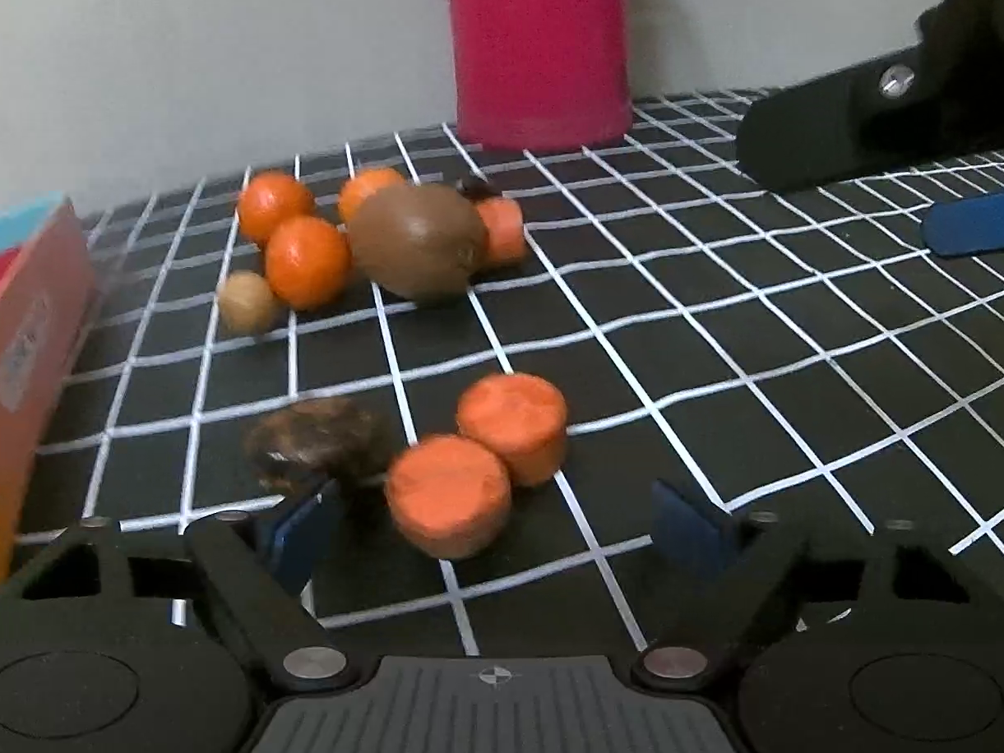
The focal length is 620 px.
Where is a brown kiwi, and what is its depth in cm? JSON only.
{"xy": [415, 239], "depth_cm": 24.5}
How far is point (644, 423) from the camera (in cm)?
19.9
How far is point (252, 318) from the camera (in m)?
0.25
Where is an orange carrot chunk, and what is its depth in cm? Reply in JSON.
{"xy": [516, 417], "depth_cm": 17.3}
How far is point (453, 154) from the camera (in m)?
0.44
